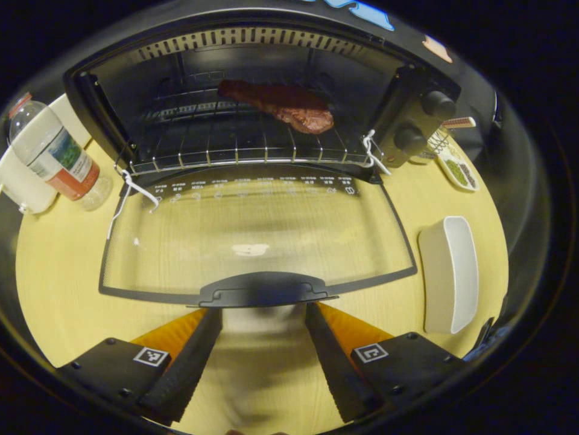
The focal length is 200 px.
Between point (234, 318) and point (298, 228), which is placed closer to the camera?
point (234, 318)

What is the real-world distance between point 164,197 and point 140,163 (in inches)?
2.10

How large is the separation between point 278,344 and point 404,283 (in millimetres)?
150

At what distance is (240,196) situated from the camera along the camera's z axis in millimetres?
194

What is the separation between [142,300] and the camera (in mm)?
125

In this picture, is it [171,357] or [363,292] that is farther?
[363,292]

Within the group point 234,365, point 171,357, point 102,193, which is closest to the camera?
point 171,357

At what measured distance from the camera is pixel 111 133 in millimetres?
107

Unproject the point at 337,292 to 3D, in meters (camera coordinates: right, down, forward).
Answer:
(0.046, 0.076, 0.162)

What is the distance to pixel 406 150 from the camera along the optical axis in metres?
0.179

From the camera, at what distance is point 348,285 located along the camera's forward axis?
0.167 m

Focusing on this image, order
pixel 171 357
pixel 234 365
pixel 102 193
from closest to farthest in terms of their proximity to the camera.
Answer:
pixel 171 357 → pixel 234 365 → pixel 102 193

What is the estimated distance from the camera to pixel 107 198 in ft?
0.532

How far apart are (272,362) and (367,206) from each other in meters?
0.207

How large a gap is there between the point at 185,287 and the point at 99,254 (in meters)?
0.123

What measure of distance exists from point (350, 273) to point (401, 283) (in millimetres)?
69

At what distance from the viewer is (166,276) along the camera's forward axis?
0.469 ft

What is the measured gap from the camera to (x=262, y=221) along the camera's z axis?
0.184 m

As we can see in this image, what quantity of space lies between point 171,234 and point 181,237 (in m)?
0.012

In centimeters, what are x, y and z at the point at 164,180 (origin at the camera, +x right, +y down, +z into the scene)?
(-13.1, -4.6, 17.1)

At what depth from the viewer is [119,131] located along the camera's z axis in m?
0.112

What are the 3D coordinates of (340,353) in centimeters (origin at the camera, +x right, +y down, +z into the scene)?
(2.9, 7.6, 7.2)

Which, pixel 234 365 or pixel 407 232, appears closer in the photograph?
pixel 234 365
